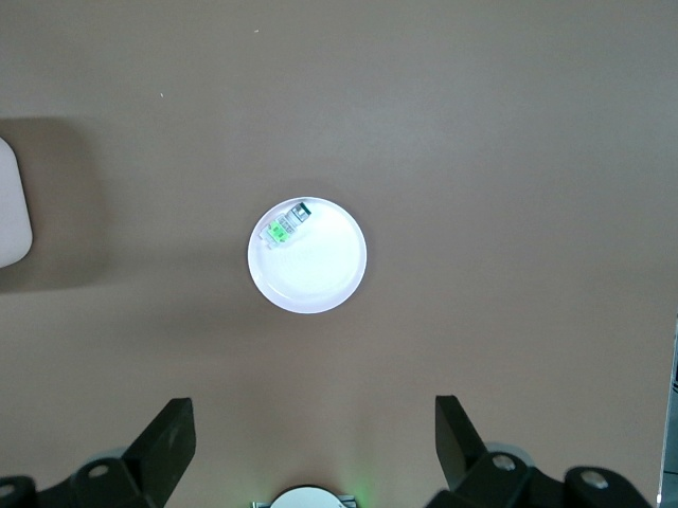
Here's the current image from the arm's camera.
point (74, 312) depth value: 0.65 m.
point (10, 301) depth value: 0.64 m.
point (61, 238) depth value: 0.63 m.
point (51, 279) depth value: 0.64 m.
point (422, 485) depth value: 0.75 m.
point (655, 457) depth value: 0.76 m.
